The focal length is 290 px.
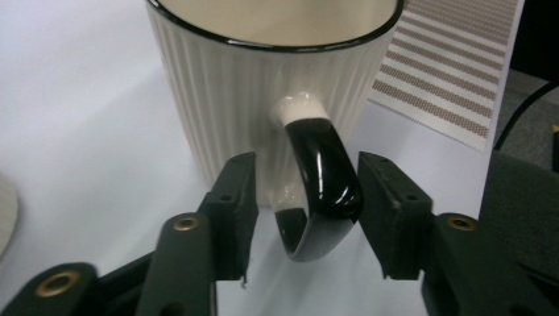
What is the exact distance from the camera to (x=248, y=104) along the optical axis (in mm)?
89

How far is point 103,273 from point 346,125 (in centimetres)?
12.4

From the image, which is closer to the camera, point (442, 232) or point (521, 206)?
point (442, 232)

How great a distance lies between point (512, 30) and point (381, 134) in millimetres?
222

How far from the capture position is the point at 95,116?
17.8 cm

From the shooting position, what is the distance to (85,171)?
0.16m

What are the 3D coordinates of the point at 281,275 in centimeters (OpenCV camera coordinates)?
(0.1, 5.5, 13.4)

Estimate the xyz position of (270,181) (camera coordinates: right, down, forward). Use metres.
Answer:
(-0.004, 0.009, 0.117)

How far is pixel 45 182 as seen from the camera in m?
0.15

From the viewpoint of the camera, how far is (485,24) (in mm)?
287

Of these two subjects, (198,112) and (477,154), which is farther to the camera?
(477,154)

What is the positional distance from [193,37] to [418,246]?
0.261ft

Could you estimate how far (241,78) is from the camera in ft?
0.27

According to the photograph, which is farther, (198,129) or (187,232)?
(198,129)

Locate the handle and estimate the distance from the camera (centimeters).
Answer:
[321, 178], 6.9 centimeters

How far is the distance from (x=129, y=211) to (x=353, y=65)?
128 mm

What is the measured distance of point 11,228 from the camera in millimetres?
128

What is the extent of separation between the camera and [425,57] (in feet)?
0.80
